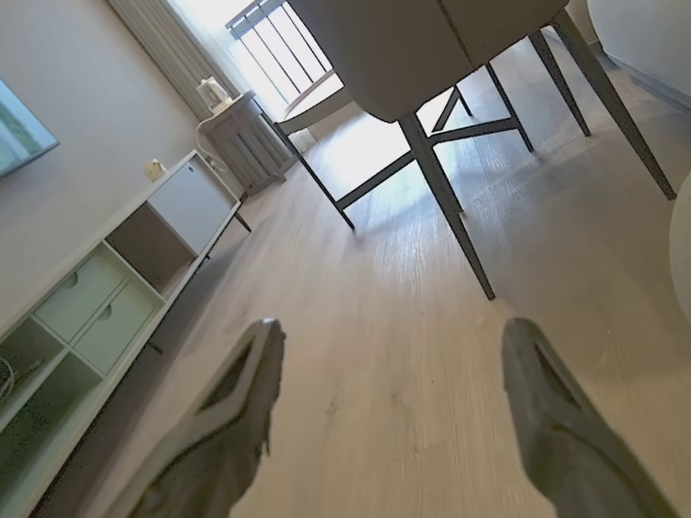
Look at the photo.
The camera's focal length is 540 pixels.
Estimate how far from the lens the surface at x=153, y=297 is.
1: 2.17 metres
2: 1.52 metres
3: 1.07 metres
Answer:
1
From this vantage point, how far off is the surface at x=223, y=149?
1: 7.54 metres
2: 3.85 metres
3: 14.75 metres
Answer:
2
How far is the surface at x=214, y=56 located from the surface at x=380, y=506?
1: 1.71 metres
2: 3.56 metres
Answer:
2
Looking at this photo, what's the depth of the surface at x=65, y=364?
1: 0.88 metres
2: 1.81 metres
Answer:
2
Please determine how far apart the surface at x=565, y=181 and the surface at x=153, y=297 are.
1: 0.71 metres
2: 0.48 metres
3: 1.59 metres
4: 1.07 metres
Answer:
3
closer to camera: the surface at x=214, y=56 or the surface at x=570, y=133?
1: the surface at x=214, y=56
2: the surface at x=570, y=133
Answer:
2
